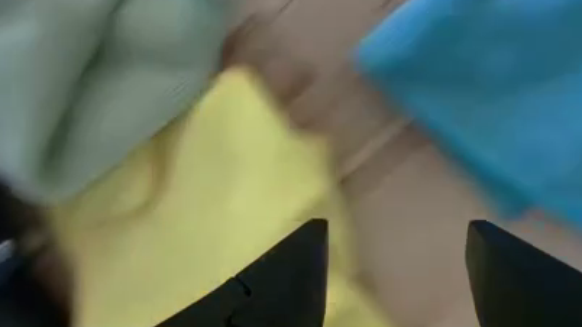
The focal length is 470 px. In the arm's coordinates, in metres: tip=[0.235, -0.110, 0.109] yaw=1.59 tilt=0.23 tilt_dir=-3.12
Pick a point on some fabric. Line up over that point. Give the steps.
Fabric: at (61, 25)
Going straight down, the gripper lands at: (383, 169)
Gap right in the picture ≈ -0.134 m
Gap up in the picture ≈ 0.066 m
Picture right, in the arm's axes = (cos(yaw), sin(yaw)) = (cos(1.59), sin(1.59)) = (-0.019, 1.000)
Picture up, in the arm's axes = (-sin(yaw), cos(yaw)) = (-1.000, -0.019)
Move = gap right × picture right + gap up × picture up = -0.134 × (-0.019, 1.000) + 0.066 × (-1.000, -0.019) = (-0.063, -0.135) m
Goal = tip + move = (0.235, -0.110) + (-0.063, -0.135) = (0.172, -0.245) m
Distance to move = √((-0.063)² + (-0.135)²) = 0.149 m
Lined up to begin with (within 0.02 m)? 0.149 ≥ 0.02, so no
